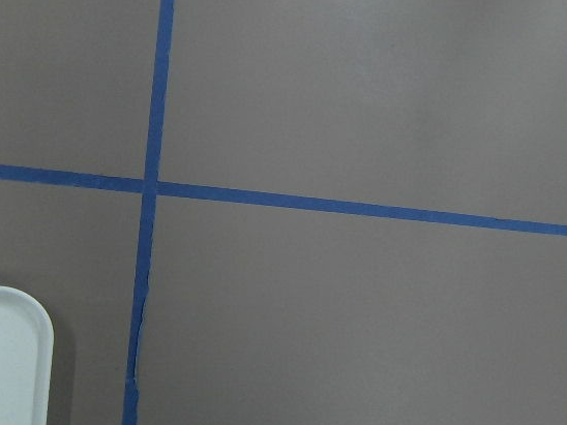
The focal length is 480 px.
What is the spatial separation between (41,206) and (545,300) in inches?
16.95

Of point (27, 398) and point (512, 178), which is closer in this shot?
point (27, 398)

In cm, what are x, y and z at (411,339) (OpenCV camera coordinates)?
(10.7, 10.7, 39.8)

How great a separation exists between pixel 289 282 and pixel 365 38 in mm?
214

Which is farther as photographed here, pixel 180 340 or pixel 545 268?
pixel 545 268

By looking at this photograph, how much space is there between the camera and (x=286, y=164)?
379 mm

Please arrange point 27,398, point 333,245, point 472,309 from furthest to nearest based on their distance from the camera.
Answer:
point 472,309 → point 333,245 → point 27,398

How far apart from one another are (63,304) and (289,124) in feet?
0.685

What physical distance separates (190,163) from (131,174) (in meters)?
0.042

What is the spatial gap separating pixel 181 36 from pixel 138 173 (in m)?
0.108

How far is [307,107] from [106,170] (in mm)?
160

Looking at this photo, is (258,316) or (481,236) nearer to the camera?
(258,316)

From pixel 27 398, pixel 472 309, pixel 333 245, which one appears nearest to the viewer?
pixel 27 398

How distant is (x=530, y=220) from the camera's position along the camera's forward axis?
0.441 m

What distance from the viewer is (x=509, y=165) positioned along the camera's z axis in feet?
1.440

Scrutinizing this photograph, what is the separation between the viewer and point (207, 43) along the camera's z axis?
36.8cm

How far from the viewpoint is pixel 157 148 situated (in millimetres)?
353

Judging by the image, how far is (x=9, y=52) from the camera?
0.330 m

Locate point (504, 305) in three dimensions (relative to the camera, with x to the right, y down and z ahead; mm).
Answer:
(199, 84, 426)

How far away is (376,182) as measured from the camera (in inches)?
15.73

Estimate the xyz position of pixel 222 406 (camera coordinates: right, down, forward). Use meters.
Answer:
(-0.044, 0.143, 0.351)

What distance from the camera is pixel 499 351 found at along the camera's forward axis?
0.421 metres

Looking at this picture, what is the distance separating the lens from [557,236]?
44.8 centimetres
